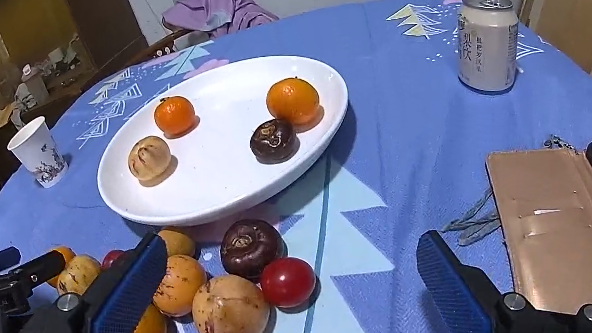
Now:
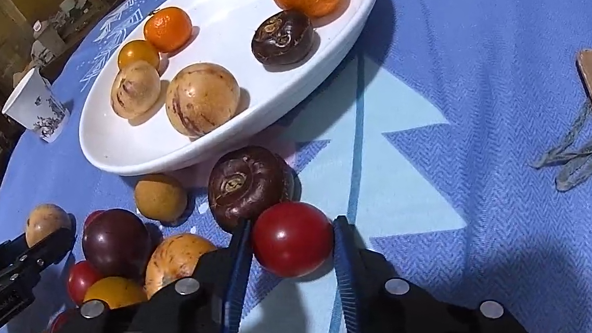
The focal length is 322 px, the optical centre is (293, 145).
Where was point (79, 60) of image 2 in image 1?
[75, 118]
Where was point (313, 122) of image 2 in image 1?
[293, 202]
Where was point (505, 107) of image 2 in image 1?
[426, 195]
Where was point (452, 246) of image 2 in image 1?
[385, 280]
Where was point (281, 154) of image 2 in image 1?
[271, 223]
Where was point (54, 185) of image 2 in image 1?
[53, 226]
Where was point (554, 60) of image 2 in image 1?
[469, 161]
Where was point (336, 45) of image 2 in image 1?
[314, 150]
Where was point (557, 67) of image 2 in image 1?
[470, 166]
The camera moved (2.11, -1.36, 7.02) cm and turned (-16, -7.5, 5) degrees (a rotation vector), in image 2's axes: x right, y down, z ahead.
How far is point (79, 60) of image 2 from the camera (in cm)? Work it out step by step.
Match in image 1: (75, 118)
Lens distortion: too large to triangulate
Depth by eye ≈ 48.5 cm
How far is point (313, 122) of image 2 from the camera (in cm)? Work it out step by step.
Match in image 1: (293, 202)
Lens distortion: small
Corrected for the turn = (293, 202) rotated by (16, 7.5, -5) degrees = (336, 109)
Shift in x = 336 - 313 = 23 px
Pixels from centre = 336 - 293 = 43 px
Depth = (focal length * move right - pixels from centre * move ahead) / shift = (322 * 2.11 - 43 * 7.02) / 23 = (679.42 - 301.86) / 23 = 377.56 / 23 = 16.4 cm
